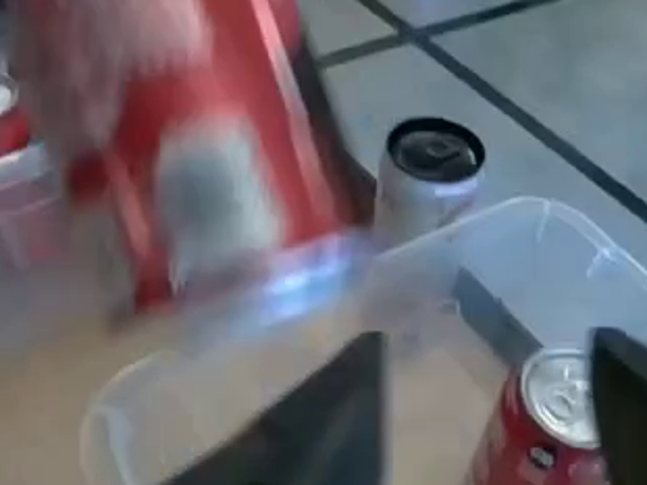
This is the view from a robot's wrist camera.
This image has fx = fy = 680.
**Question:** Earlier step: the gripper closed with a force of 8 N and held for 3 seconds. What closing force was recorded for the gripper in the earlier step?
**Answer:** 8 N

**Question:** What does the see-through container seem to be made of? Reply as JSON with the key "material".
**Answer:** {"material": "plastic"}

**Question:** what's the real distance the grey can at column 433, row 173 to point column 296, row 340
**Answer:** 6.6 inches

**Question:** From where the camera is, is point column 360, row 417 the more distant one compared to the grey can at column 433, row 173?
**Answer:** no

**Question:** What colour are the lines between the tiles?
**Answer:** The lines between the tiles are dark grey.

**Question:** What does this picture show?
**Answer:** A gripper is over a clear container with a drink can in it, with another can standing on the tiled surface behind and a blurry red and white object at the upper left.

